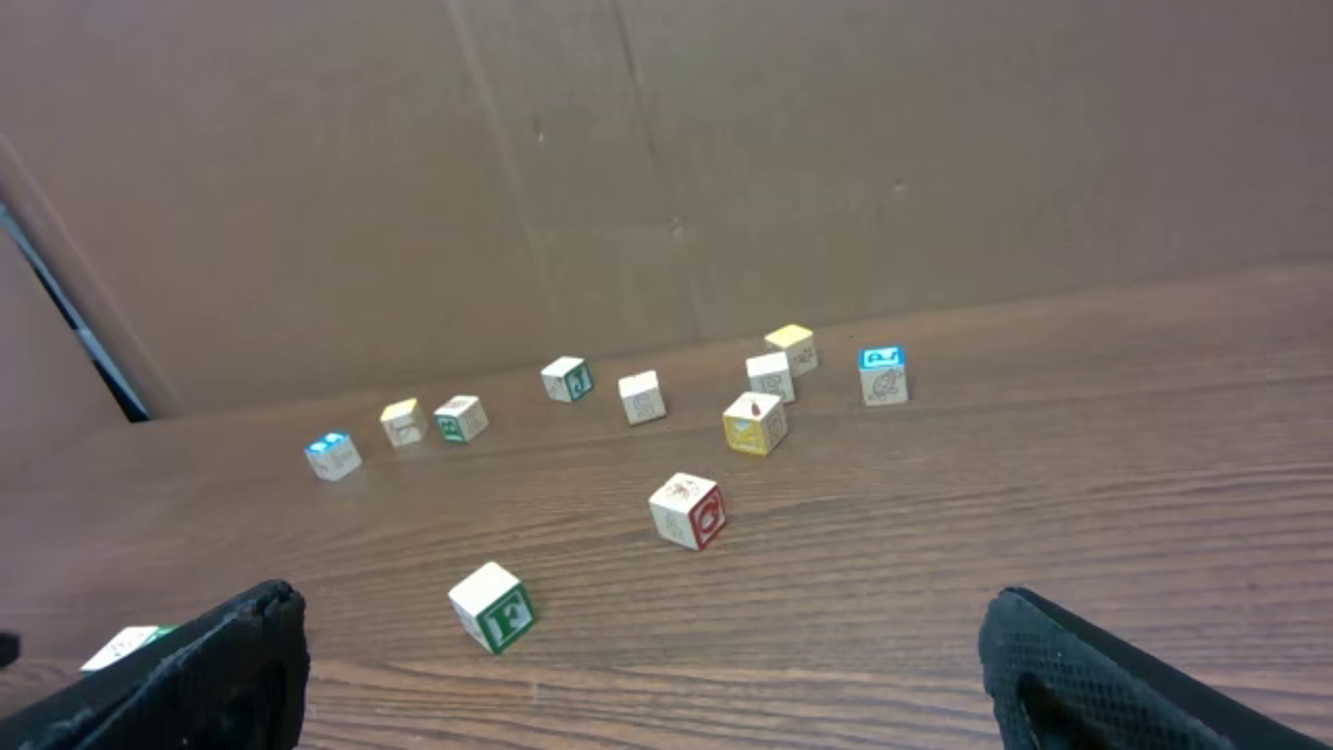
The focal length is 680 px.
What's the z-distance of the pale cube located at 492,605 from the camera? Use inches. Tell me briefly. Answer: About 13.7 in.
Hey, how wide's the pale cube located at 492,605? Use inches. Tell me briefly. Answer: roughly 1.4 in
